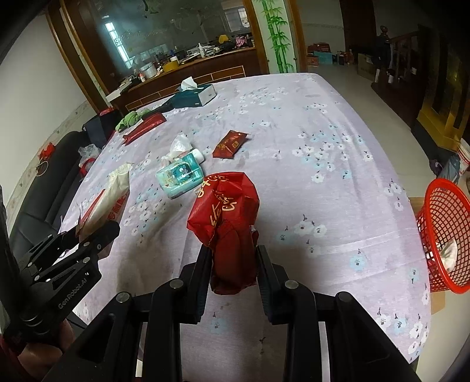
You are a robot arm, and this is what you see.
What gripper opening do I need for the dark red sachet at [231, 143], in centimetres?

3.9 cm

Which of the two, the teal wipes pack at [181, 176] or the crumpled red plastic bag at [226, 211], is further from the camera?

the teal wipes pack

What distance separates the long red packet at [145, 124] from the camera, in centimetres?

55.2 cm

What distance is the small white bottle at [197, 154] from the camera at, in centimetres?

34.0 cm

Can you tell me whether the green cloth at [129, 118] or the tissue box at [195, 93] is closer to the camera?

the tissue box

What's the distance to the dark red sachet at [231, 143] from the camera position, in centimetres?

33.0 cm

